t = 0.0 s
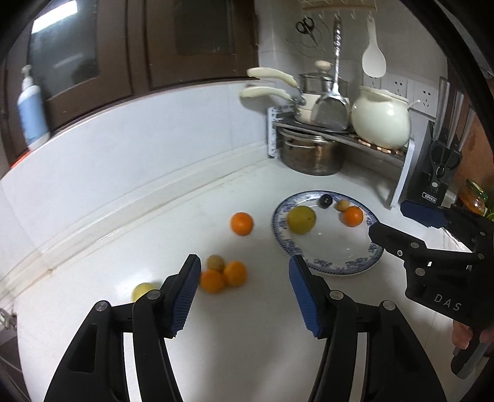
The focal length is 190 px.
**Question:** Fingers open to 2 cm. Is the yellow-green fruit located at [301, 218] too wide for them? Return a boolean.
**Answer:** True

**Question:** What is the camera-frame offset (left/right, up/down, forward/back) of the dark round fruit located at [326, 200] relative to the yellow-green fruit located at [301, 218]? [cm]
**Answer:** right by 7.6, up by 3.3, forward by 6.5

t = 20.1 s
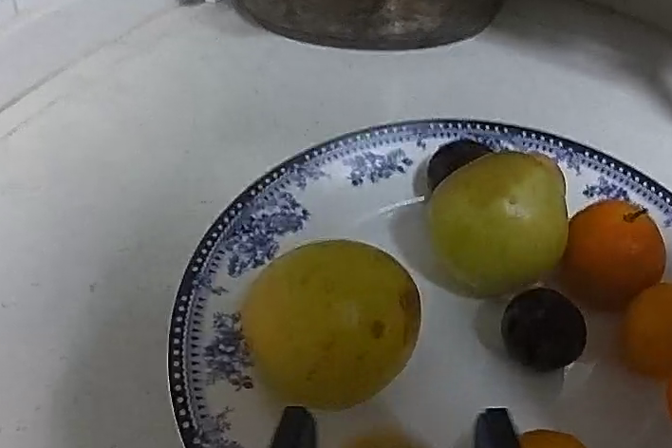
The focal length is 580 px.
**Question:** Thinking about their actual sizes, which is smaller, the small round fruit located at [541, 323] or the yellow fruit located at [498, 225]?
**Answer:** small round fruit

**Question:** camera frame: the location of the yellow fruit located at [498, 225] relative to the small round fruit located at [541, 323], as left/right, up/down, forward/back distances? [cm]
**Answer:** left by 1.3, up by 3.0, forward by 0.3

